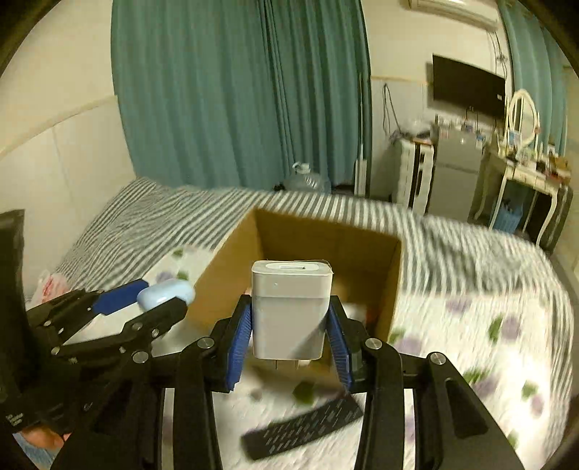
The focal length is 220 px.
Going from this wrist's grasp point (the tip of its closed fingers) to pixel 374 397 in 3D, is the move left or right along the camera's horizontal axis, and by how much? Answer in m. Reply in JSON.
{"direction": "right", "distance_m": 0.025}

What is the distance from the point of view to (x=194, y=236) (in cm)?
46.1

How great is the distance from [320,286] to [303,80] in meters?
2.261

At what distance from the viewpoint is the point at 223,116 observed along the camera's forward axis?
4.336 ft

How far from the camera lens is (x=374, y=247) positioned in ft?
0.958

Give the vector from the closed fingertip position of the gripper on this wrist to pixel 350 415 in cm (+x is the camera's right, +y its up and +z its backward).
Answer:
(6.8, -15.8, -5.8)

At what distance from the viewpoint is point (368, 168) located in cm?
198.5

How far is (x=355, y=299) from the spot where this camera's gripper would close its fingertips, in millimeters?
217

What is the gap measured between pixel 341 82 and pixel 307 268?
2178 millimetres

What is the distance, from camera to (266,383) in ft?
0.818

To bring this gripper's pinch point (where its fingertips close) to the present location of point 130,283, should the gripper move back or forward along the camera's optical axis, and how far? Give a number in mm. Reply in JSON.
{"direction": "forward", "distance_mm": 28}

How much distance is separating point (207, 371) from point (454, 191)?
1917 mm

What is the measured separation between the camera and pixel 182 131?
42.32 inches

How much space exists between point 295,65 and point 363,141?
101.4cm

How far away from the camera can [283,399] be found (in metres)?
0.233

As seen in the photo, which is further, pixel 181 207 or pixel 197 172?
pixel 197 172

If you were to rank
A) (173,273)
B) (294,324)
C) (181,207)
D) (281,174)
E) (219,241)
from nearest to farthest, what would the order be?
1. (294,324)
2. (173,273)
3. (219,241)
4. (181,207)
5. (281,174)

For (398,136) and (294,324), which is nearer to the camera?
(294,324)

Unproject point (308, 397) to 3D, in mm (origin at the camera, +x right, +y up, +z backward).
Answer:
(26, -197, -235)

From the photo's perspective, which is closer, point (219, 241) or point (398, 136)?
point (219, 241)

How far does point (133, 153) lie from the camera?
2.728 ft

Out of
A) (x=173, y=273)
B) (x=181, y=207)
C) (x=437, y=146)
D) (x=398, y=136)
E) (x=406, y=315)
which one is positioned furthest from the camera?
(x=398, y=136)

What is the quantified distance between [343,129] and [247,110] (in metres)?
0.919

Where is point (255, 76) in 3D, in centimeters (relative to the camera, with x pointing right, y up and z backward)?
(-28.8, 144.1, -152.4)

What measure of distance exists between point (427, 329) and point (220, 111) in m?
1.596

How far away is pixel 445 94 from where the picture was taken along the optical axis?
3.922 ft

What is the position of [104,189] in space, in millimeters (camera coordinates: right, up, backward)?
(-779, 225, -684)
